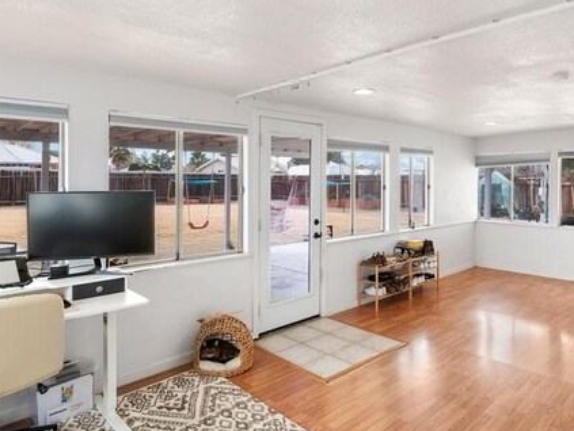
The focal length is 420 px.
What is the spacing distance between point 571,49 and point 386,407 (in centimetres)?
260

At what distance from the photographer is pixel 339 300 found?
494cm

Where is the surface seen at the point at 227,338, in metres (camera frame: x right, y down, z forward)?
(-0.46, 0.99, 3.57)

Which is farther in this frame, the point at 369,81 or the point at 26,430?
the point at 369,81

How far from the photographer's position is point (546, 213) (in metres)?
6.21

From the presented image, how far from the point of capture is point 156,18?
6.85ft

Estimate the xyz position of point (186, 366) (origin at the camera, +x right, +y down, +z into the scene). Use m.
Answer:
(-0.80, 1.24, 3.66)

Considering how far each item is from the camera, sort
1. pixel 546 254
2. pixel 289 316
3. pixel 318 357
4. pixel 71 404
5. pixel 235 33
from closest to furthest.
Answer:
pixel 235 33 < pixel 71 404 < pixel 318 357 < pixel 289 316 < pixel 546 254

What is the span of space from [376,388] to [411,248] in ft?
8.48

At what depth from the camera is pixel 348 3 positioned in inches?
70.9

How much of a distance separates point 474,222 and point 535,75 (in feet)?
15.1

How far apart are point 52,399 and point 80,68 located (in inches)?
85.9

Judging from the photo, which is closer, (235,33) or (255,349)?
(235,33)

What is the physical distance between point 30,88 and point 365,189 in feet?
11.9

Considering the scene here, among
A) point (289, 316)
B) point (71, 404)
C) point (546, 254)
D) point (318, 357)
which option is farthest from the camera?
point (546, 254)

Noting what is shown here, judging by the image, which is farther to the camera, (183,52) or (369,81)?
(369,81)

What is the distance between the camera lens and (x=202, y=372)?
351 centimetres

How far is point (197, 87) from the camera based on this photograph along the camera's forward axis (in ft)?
11.7

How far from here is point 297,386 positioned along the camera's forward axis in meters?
3.22

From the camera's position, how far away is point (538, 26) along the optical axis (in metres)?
1.94

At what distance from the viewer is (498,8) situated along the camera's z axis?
1.78 metres

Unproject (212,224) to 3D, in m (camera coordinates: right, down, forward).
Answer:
(-0.68, 0.07, 4.10)

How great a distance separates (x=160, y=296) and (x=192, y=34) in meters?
2.12
